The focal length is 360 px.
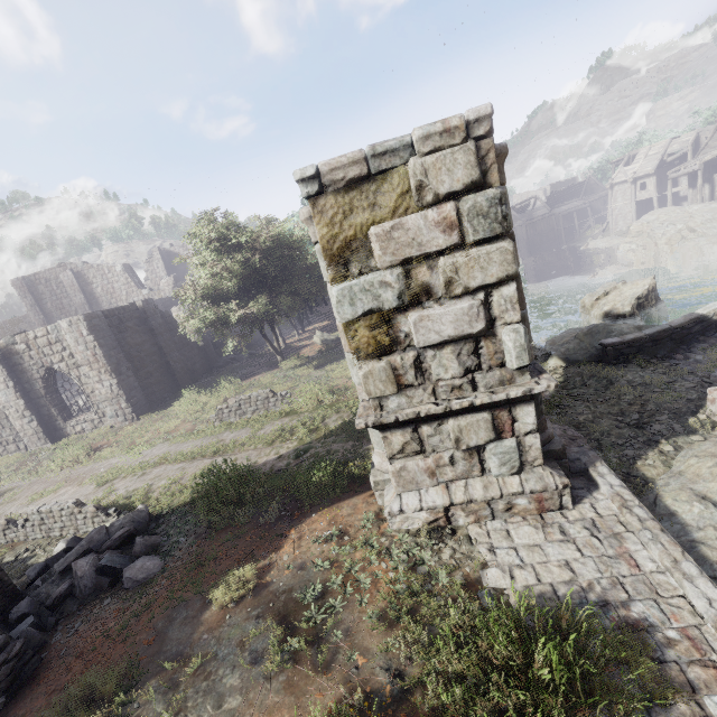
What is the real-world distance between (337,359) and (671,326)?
45.0ft

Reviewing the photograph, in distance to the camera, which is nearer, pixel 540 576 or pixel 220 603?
pixel 540 576

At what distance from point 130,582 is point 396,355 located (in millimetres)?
6825

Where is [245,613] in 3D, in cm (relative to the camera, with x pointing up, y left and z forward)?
(-391, 173, 550)

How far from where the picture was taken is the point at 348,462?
867 cm

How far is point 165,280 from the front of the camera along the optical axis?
36.0m

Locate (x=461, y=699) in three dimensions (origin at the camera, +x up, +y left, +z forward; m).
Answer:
(-3.47, -1.04, 3.65)

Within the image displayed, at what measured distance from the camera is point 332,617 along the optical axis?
16.2 ft

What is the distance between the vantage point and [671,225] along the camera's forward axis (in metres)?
32.6

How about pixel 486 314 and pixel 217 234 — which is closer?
pixel 486 314

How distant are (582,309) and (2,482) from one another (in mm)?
29486

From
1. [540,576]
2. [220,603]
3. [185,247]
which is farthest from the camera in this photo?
[185,247]

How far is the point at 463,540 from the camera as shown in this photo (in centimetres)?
589

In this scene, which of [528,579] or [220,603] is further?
[220,603]

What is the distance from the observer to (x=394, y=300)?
5172mm

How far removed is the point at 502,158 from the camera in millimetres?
5172

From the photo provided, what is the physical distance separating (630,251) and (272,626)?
4511cm

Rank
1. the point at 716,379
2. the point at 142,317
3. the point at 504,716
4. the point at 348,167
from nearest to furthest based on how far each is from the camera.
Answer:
the point at 504,716 → the point at 348,167 → the point at 716,379 → the point at 142,317

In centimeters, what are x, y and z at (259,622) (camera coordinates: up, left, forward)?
(-389, 146, 528)

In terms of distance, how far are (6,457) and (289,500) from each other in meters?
20.5

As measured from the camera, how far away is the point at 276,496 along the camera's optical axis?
8383mm

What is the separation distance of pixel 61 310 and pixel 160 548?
40.4m

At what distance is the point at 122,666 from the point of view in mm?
5086
